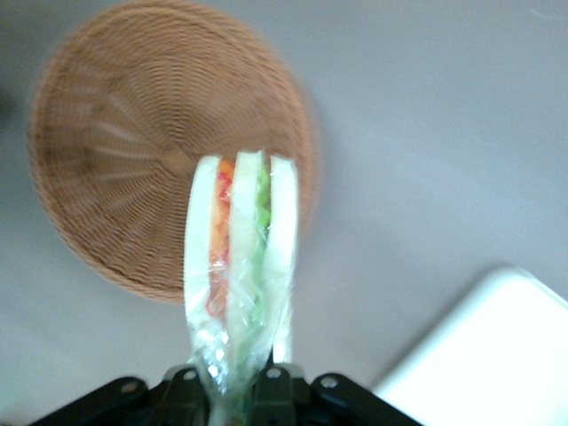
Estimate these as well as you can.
Measured point to point, point (x=101, y=390) and the tray @ (x=487, y=355) are 432 millimeters apart.
Of the tray @ (x=487, y=355) and the sandwich @ (x=240, y=256), the shallower in depth is the sandwich.
Going straight from the basket @ (x=115, y=132) to point (x=77, y=259) covers 176 millimeters.
Of point (x=399, y=35) and point (x=101, y=390), the camera is closer to point (x=101, y=390).
Of the pair point (x=77, y=259) and point (x=547, y=198), the one farther out is point (x=77, y=259).
Of the pair point (x=318, y=21) and point (x=241, y=366), the one farther out is point (x=318, y=21).
From the lens, the basket @ (x=115, y=132) is about 384 millimeters away.
